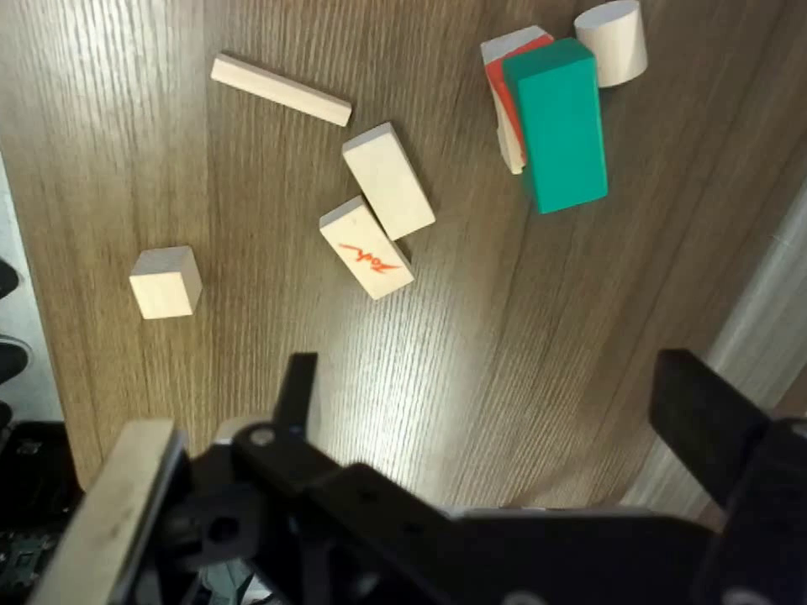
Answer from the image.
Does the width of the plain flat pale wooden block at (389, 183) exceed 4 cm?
no
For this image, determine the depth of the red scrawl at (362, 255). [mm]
From the viewpoint of this photo, the red scrawl at (362, 255) is 363 mm away.
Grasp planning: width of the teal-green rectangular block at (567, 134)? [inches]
The teal-green rectangular block at (567, 134) is approximately 1.2 in in width.
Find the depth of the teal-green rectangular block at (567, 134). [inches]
Seen from the camera, the teal-green rectangular block at (567, 134) lies at a depth of 9.7 in.
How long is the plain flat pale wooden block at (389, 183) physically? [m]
The object referred to as the plain flat pale wooden block at (389, 183) is roughly 0.063 m long.
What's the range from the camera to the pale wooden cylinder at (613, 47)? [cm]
In this image, the depth of the pale wooden cylinder at (613, 47) is roughly 28.7 cm.
